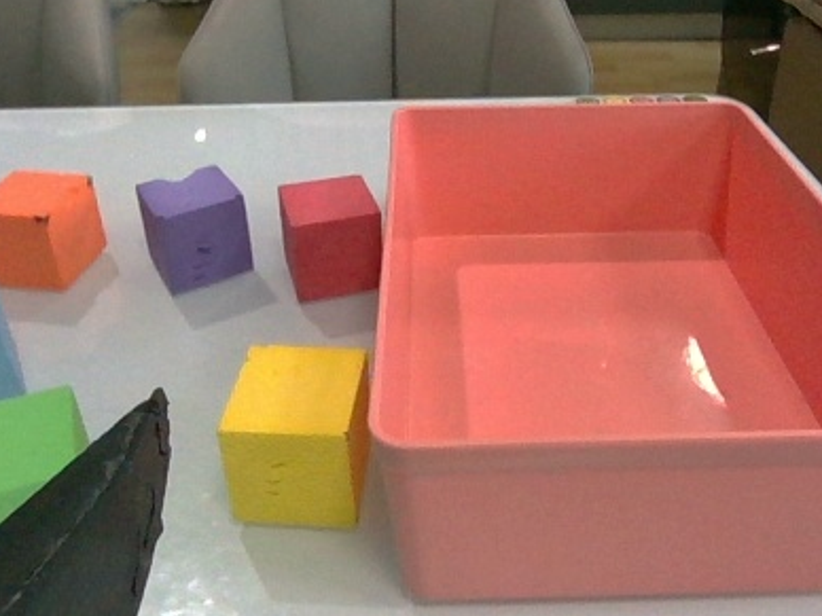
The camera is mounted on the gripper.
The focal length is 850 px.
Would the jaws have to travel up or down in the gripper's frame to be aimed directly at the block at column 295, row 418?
down

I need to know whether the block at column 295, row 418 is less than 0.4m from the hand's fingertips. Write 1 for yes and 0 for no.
1

